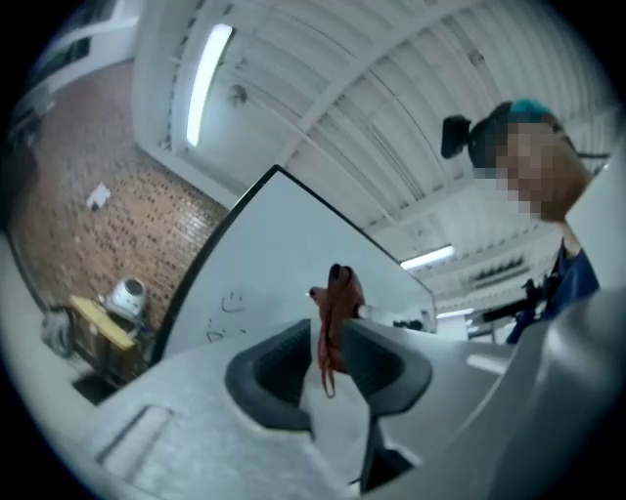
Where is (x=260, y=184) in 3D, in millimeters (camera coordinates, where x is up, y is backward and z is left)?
(174, -363, 161)

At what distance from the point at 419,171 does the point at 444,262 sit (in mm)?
2055

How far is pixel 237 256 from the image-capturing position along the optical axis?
0.271 meters

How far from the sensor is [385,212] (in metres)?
1.609

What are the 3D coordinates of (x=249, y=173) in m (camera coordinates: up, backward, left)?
(0.980, -1.694, 0.915)

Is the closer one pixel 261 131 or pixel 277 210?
pixel 277 210

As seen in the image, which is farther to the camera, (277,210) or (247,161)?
(247,161)

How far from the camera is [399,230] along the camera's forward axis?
195.2cm

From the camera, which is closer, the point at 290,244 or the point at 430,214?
the point at 290,244

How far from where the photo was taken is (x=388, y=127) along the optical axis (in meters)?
1.021

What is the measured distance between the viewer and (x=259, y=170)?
163.9 cm

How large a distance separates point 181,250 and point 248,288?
159.5 cm

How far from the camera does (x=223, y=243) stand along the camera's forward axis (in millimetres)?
260

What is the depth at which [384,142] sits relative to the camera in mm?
1138

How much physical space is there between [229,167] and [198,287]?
6.931ft

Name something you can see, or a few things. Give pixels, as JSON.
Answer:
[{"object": "cloth", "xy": [339, 294]}]

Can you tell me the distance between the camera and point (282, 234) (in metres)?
0.356

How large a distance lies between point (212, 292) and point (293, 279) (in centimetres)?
16.9
